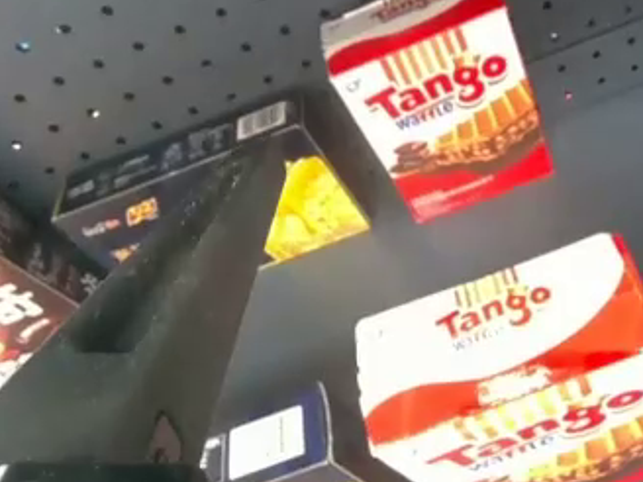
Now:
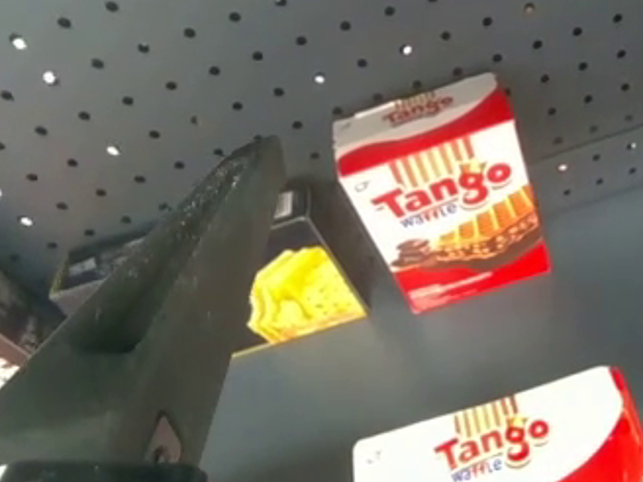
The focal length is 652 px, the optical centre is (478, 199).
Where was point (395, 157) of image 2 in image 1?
[385, 53]
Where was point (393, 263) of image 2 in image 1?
[392, 169]
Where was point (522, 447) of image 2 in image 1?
[524, 313]
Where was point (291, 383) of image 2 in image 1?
[299, 297]
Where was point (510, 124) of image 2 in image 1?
[503, 13]
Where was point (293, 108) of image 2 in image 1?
[278, 12]
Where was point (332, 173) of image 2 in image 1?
[324, 78]
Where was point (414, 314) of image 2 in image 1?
[417, 223]
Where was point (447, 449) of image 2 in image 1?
[449, 321]
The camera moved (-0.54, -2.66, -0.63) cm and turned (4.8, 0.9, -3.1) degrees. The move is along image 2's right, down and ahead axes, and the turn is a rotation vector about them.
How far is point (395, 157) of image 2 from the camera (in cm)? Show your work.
Match in image 1: (385, 53)
Lens distortion: small
Without the rotation = (385, 53) rotated by (-4.8, -0.9, 3.1) degrees = (383, 104)
Shift in y = 104 - 157 = -53 px
Pixels from centre = 104 - 199 = -95 px
Depth = (focal length * move down - pixels from centre * move ahead) / shift = (652 * (-2.66) - (-95) * (-0.63)) / (-53) = (-1734.32 - 59.85) / (-53) = -1794.17 / (-53) = 33.9 cm
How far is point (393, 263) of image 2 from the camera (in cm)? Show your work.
Match in image 1: (392, 169)
Lens distortion: small
Without the rotation = (392, 169) rotated by (-4.8, -0.9, 3.1) degrees = (382, 219)
Shift in y = 219 - 263 = -44 px
Pixels from centre = 219 - 199 = 20 px
Depth = (focal length * move down - pixels from centre * move ahead) / shift = (652 * (-2.66) - 20 * (-0.63)) / (-44) = (-1734.32 - (-12.6)) / (-44) = -1721.72 / (-44) = 39.1 cm
